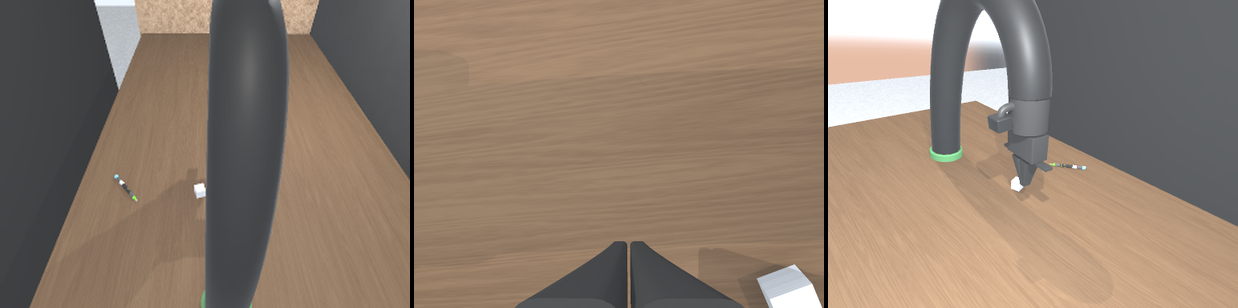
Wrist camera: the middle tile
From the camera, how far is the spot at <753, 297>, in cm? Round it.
roughly 22 cm
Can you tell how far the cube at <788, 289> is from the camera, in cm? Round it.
roughly 19 cm
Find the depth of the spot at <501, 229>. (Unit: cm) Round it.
roughly 22 cm
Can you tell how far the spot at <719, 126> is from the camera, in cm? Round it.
roughly 21 cm
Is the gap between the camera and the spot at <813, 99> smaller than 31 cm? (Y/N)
Y
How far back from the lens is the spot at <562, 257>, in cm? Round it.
roughly 22 cm
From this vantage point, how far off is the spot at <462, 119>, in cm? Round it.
roughly 22 cm
